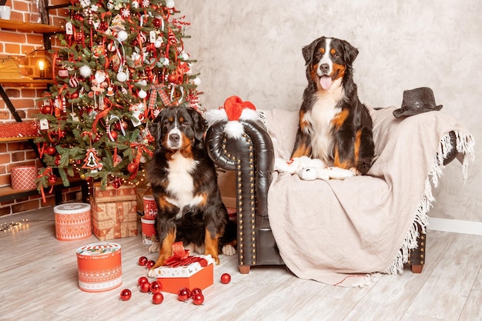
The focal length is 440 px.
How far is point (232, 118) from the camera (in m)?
2.719
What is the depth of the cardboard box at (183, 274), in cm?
241.8
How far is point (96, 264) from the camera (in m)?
2.447
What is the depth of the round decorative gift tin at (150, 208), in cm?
331.1
